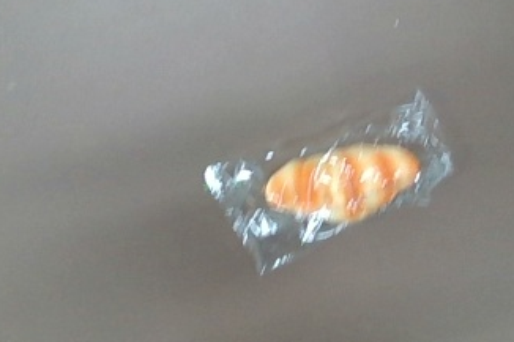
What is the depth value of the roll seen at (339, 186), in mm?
About 529 mm.
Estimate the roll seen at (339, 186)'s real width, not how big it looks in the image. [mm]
About 65 mm, judging by the image.
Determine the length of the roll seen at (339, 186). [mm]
My estimate is 138 mm.
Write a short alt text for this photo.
A slightly blurry view of a bread-like item in clear plastic wrap on a plain grey-brown surface.
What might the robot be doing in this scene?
It may be moving over a plain surface to reach the wrapped item lying there.
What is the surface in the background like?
Plain and grey-brown
